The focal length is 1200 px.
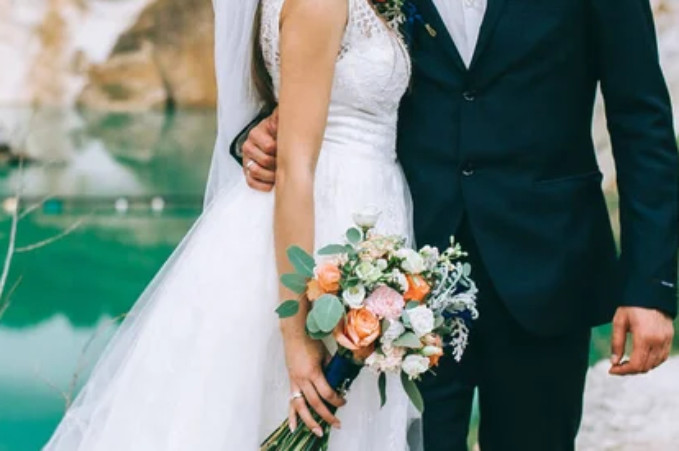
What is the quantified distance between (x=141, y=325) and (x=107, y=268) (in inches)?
225

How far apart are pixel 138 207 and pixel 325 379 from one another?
6.85 m

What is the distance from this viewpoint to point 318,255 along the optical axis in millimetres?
1612

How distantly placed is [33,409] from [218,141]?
11.1 ft

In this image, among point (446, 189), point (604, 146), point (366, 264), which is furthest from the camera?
point (604, 146)

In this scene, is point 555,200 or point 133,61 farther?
point 133,61

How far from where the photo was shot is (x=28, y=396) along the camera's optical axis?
5.16 meters

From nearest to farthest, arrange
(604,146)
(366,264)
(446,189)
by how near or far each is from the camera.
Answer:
(366,264)
(446,189)
(604,146)

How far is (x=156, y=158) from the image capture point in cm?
867

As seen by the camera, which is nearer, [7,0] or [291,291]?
[291,291]

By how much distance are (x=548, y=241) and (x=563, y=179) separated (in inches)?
3.9

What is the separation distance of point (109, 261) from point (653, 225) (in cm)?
615

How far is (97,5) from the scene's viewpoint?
9.09 m

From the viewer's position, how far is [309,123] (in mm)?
1634

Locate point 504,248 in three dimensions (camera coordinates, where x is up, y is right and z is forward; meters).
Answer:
(-0.03, 0.25, 1.80)

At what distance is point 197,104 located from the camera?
8827 millimetres

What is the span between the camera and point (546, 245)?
1.80 meters

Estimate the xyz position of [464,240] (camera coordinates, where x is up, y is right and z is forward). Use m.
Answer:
(-0.02, 0.19, 1.83)

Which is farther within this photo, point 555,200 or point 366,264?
point 555,200

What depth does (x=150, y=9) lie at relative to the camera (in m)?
9.00

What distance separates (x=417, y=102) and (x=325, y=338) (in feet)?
1.36

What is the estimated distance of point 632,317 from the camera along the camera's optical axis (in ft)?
5.67

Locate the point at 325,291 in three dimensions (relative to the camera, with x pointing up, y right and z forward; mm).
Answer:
(-85, -18, 1545)
